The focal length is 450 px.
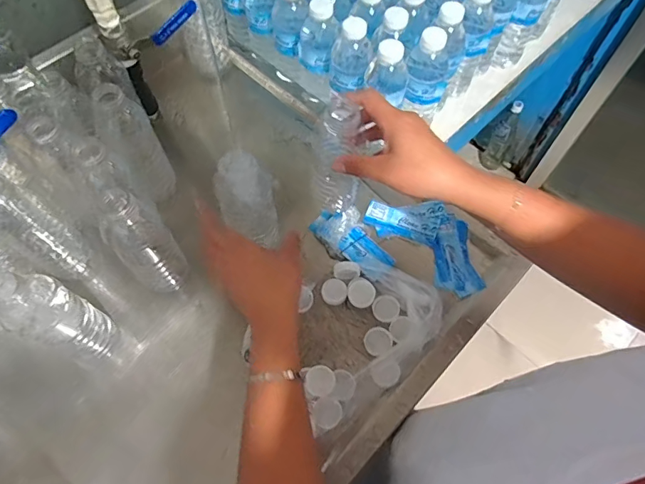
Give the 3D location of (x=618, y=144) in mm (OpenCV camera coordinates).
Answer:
(1269, -420, 1930)

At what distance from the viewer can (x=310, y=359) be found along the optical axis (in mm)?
505

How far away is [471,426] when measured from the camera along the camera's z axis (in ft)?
1.106

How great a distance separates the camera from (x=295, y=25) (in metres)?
0.642

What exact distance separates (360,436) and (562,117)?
51.10 inches

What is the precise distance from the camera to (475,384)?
1.378m

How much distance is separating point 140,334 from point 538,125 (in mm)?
1373

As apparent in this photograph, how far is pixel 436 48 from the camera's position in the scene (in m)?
0.563

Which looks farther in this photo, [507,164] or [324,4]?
[507,164]

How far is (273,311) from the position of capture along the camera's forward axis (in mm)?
416

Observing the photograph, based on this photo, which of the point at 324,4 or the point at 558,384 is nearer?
the point at 558,384

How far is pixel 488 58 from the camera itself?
2.478ft

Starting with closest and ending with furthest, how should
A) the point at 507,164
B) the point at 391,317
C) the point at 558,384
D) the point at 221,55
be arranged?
the point at 558,384 < the point at 391,317 < the point at 221,55 < the point at 507,164

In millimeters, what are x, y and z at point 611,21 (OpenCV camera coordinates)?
(717, -547, 1117)

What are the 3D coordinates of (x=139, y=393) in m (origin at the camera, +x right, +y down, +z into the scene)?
(-0.202, 0.167, 0.496)

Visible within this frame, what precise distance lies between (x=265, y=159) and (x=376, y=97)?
263 millimetres

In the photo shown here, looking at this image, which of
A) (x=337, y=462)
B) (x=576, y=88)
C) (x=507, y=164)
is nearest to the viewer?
(x=337, y=462)

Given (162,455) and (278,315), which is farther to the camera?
(162,455)

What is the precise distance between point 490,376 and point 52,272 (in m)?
1.260

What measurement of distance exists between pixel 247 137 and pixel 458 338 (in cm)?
43.7

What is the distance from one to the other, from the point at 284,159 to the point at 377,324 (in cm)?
27.2

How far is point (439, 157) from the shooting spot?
0.393m

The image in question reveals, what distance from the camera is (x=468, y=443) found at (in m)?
0.313
